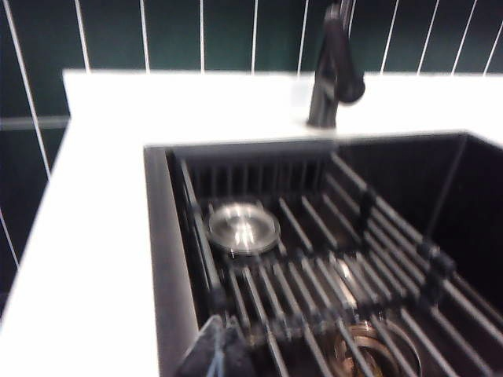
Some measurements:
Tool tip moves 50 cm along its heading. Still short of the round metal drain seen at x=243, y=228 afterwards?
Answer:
No.
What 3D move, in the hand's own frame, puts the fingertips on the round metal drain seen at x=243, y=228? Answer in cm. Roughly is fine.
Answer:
You'd move 1 cm left, 15 cm down and 25 cm forward.
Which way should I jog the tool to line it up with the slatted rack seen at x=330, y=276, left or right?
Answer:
Right.
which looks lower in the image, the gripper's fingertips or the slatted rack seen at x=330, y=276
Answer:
In the image, the gripper's fingertips appear lower than the slatted rack seen at x=330, y=276.
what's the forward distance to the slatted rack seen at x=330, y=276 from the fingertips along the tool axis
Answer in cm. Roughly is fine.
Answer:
20 cm along the approach axis.
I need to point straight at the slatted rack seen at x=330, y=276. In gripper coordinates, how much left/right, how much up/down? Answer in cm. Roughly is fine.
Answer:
The alignment correction needed for the slatted rack seen at x=330, y=276 in the gripper's frame is 8 cm right and 17 cm down.
